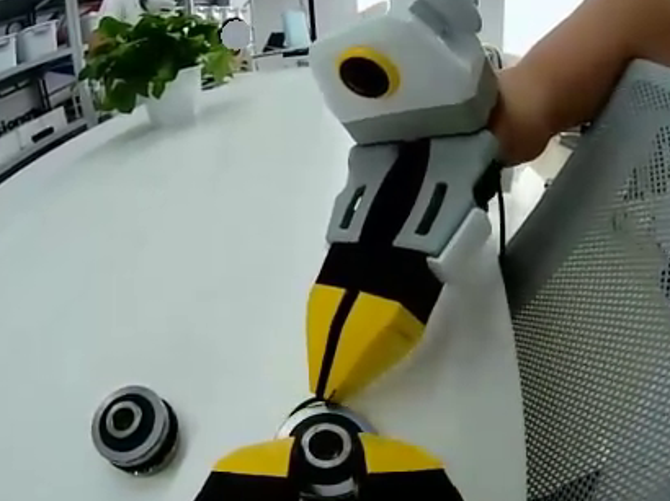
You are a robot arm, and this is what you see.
Input: Say the depth of pixel (93, 69). Give it in centimetres. Reply in plain English.
Output: In this image, the depth of pixel (93, 69) is roughly 52.4 centimeters.
Input: From the camera's viewpoint, is pixel (75, 123) closer in than pixel (75, 281)? Answer yes or no.
Output: no
Input: Check whether the distance from the camera to pixel (138, 394) exceeds 7 centimeters. Answer yes or no.
Output: yes
Input: Pixel (92, 116) and pixel (183, 243): which is further from the camera? Reply in plain English.
Output: Of the two, pixel (92, 116) and pixel (183, 243), the farther is pixel (92, 116).
Input: Give the depth of pixel (580, 416) relative to the camera. Give it in centimetres. Reply in plain English.
Output: The camera's distance to pixel (580, 416) comes out to 13.7 centimeters.
Input: How long would a straight line from pixel (92, 116) to pixel (75, 123) be? Give it in centimetres. Reply in plain English.
Output: In the real scene, pixel (92, 116) and pixel (75, 123) are separated by 13.5 centimeters, point to point.
